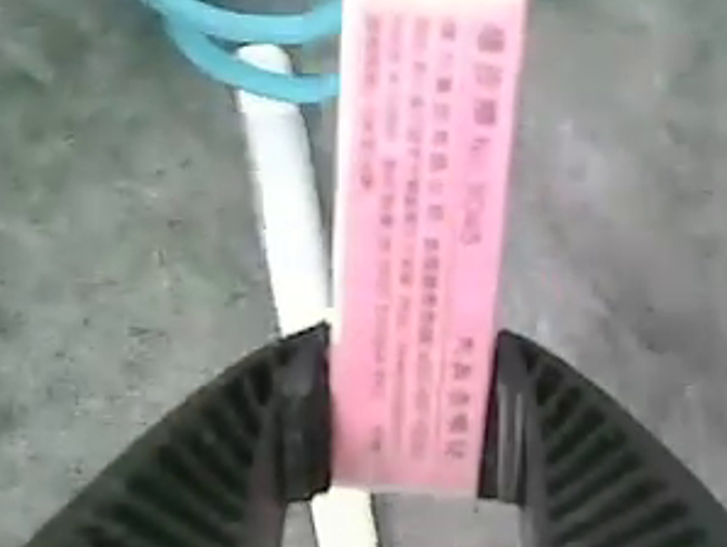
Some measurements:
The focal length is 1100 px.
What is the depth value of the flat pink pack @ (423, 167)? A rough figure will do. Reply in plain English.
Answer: Somewhere near 113 millimeters.
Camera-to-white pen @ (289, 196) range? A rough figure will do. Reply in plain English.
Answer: 237 millimeters or so.
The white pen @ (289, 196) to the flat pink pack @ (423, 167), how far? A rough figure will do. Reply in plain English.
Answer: Somewhere around 126 millimeters.
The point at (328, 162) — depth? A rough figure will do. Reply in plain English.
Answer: 241 millimeters from the camera.
